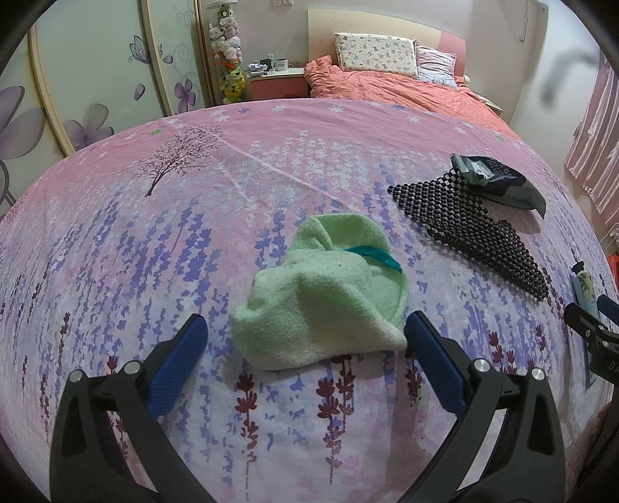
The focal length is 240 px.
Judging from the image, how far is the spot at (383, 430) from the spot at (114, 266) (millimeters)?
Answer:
Estimated: 196 mm.
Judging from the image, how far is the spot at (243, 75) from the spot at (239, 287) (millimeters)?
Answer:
Estimated: 1958 mm.
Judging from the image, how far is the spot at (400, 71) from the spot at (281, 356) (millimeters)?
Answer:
Estimated: 2023 mm.
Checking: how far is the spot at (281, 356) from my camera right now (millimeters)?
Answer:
The spot at (281, 356) sits about 93 mm away.
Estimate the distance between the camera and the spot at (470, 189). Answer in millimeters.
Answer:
I'd estimate 167 mm.
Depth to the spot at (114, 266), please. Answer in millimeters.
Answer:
Somewhere near 132 mm.
